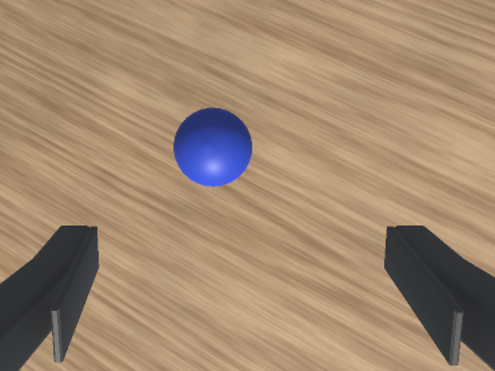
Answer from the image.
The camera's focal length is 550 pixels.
Relative to where the hand is now, is the surface at column 323, row 299 left or right?
Answer: Right
Quick check: fingertips to the ball, along the approach axis, how far? Give it in centimeters.
Answer: 10.8 cm
How far forward is the surface at column 323, row 299, measured from the fingertips along where the gripper points? Give it in centimeters.
Answer: 11.2 cm
What's the vertical misalignment between the gripper heading and the surface at column 323, row 299, seen in the wrist cam? Give it in centimeters.
Answer: 8.2 cm down
